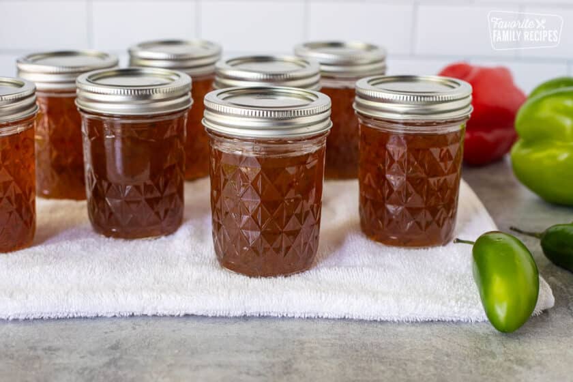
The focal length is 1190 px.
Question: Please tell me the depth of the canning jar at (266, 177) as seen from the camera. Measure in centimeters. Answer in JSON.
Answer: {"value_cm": 67.5}

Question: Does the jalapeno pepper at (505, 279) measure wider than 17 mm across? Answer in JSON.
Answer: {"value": true}

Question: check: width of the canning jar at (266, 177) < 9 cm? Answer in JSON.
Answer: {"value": true}

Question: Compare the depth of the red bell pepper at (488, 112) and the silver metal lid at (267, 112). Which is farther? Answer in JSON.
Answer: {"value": "red bell pepper"}

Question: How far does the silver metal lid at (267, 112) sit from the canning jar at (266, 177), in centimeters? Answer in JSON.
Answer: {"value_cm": 3.7}

